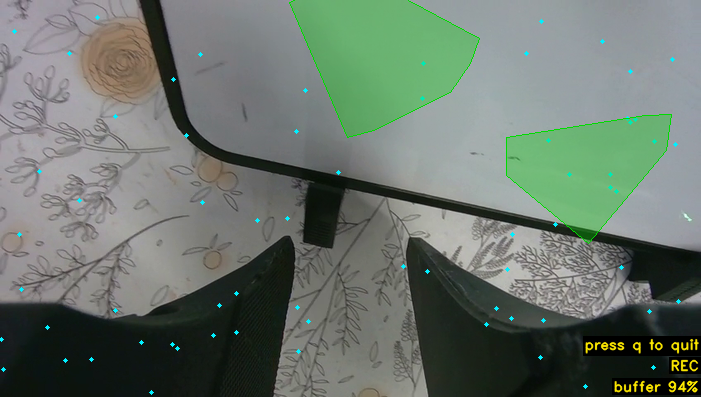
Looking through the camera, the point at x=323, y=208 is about 140 mm away.
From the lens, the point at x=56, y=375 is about 35 mm away.
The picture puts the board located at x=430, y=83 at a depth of 103 mm.
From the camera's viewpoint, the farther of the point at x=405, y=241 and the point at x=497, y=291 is the point at x=405, y=241.
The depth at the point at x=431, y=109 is 110 mm.
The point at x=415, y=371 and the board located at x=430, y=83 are 131 mm apart.
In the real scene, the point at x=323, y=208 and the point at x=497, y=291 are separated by 72 mm, point to point.
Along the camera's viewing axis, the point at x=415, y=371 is 167 mm out.
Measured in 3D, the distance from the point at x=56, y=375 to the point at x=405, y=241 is 145 mm.
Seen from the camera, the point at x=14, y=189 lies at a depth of 161 mm.
